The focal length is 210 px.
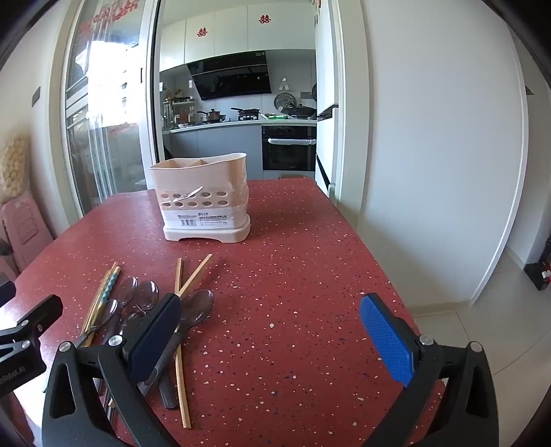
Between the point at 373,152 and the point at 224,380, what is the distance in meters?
0.583

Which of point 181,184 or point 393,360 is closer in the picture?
point 393,360

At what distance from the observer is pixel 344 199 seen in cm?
57.3

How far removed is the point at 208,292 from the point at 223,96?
8.553 ft

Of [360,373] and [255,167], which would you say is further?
[255,167]

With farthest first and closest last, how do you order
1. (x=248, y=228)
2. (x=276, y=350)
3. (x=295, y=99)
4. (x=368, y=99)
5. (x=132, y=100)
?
(x=295, y=99) → (x=132, y=100) → (x=368, y=99) → (x=248, y=228) → (x=276, y=350)

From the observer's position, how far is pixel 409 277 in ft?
2.104

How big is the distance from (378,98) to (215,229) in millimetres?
514

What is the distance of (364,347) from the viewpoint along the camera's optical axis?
166 mm

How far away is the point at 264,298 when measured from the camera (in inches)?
9.08

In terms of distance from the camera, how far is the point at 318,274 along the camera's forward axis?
0.266m

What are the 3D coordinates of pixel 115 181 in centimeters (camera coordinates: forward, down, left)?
(77.1, -25.1, 71.4)

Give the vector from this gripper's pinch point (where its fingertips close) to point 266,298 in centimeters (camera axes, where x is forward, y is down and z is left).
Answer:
(10.3, 3.5, 0.5)

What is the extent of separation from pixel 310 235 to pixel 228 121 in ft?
6.369

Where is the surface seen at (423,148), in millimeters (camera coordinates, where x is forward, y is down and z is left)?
(436, -242, -426)

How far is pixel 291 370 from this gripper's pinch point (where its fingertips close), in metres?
0.084

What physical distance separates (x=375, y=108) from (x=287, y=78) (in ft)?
6.959

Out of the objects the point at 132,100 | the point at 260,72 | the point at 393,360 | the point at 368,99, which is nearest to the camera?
the point at 393,360

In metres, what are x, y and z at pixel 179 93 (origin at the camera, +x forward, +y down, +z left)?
(2.121, -1.847, 1.173)

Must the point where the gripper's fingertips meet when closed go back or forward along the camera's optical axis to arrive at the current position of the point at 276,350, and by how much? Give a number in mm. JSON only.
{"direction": "forward", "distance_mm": 43}

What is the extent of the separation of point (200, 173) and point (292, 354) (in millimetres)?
255

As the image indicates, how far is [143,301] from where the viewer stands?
208 millimetres

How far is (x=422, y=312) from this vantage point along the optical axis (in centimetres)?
70.3

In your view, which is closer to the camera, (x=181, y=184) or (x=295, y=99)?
(x=181, y=184)

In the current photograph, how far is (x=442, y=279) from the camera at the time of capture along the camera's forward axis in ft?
1.995

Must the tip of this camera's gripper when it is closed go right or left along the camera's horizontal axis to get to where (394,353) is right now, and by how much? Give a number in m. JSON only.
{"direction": "right", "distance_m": 0.050}

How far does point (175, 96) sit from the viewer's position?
2116 millimetres
